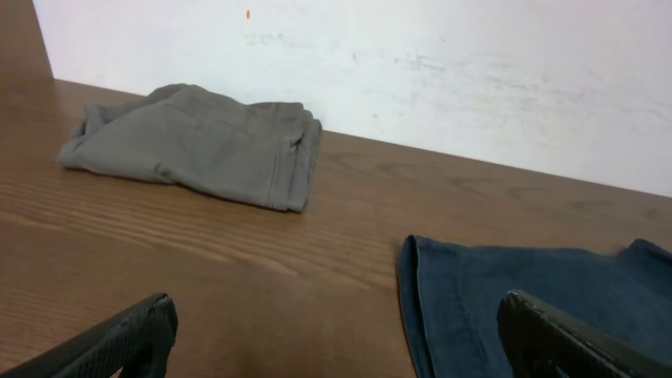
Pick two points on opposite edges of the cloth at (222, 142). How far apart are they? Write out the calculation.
Physical size: about 29.0 cm
Endpoints: (86, 115), (314, 161)
Apparent size = sqrt((314 - 86)^2 + (161 - 115)^2) = 233 px
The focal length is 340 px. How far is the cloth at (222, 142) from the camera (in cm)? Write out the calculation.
Distance = focal length * physical size / apparent size = 340 * 29.0 / 233 = 42.3 cm
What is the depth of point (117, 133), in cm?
38.9
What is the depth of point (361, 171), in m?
0.50
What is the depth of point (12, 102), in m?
0.50
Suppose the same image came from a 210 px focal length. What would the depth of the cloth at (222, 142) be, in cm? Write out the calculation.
Distance = focal length * physical size / apparent size = 210 * 29.0 / 233 = 26.1 cm
